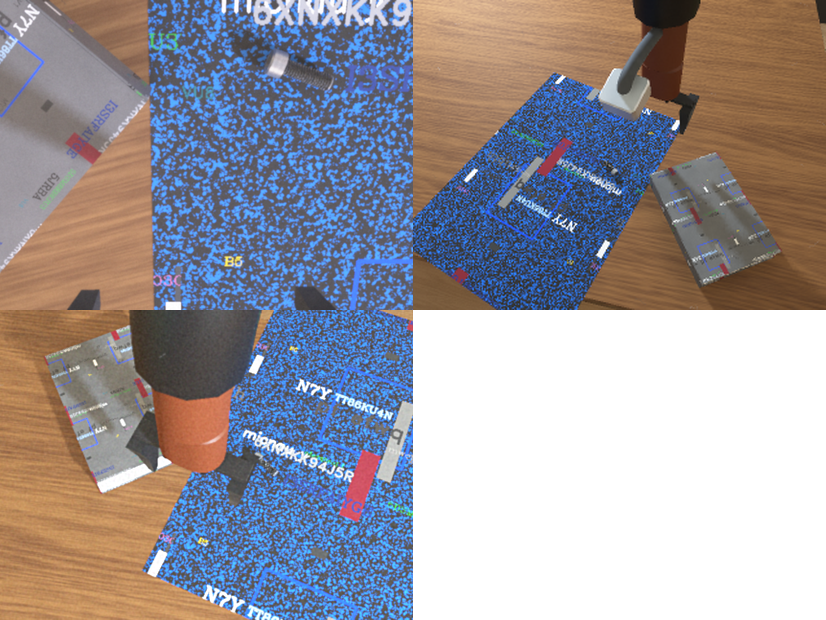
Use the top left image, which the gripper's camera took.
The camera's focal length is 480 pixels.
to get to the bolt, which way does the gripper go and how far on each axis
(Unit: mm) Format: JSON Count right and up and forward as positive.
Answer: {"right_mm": 47, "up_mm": 78, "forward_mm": 58}
